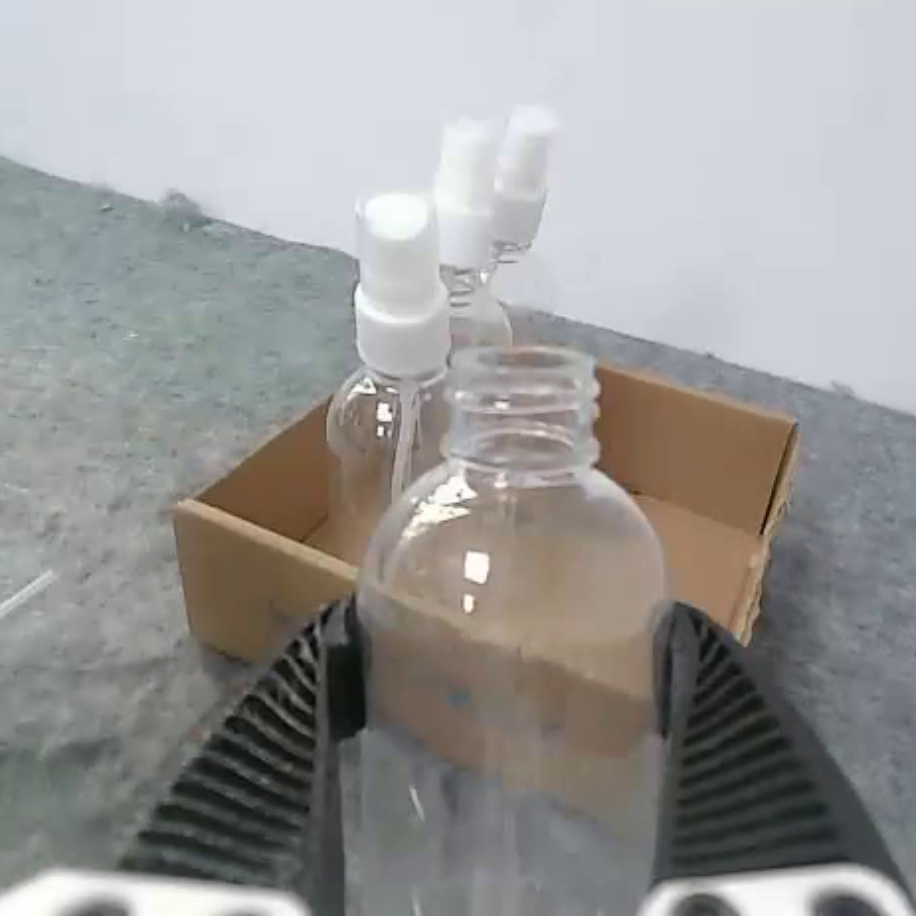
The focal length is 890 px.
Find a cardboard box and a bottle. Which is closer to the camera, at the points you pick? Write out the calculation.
Cardboard box: at (703, 461), depth ~ 34.8 cm
Bottle: at (515, 570), depth ~ 11.3 cm
Compare the depths: 11.3 < 34.8
Closer to the camera: bottle
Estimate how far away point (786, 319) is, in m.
0.46
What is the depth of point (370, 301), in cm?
20.8
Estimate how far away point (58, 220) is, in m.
0.53
